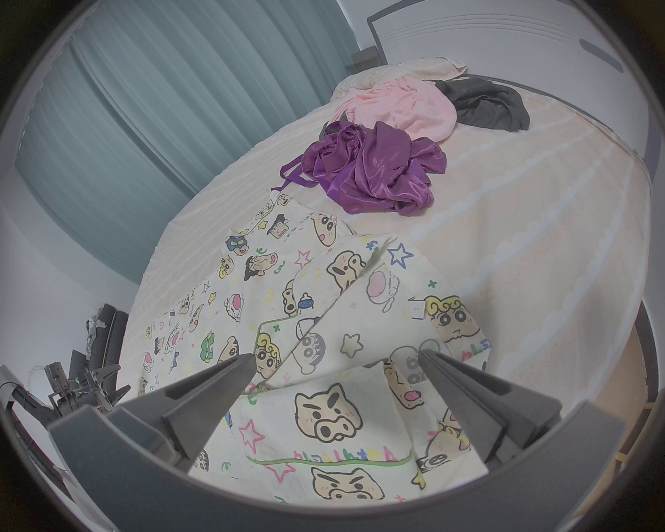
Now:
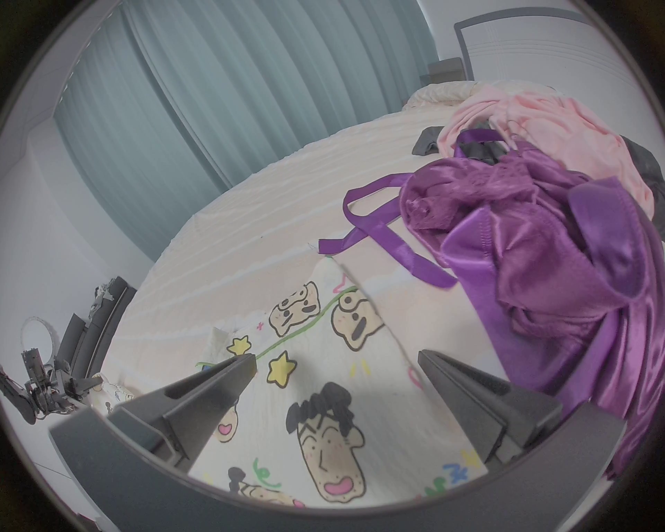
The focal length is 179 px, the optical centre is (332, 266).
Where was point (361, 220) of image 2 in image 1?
[288, 176]
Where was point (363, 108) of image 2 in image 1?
[298, 102]
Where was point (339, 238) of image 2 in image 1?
[280, 186]
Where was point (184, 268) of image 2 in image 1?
[190, 242]
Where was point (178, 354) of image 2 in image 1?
[208, 263]
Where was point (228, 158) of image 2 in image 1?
[190, 167]
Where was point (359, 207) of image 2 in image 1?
[288, 172]
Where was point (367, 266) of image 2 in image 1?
[290, 189]
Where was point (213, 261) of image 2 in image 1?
[214, 225]
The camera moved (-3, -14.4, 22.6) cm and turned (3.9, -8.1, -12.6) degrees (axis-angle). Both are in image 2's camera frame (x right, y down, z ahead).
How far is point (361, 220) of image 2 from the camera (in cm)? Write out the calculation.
In image 1: (288, 176)
Lens distortion: too large to triangulate
Depth by eye ≈ 17.2 cm
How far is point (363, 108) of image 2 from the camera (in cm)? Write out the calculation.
In image 1: (298, 102)
Lens distortion: too large to triangulate
Depth by eye ≈ 88.9 cm
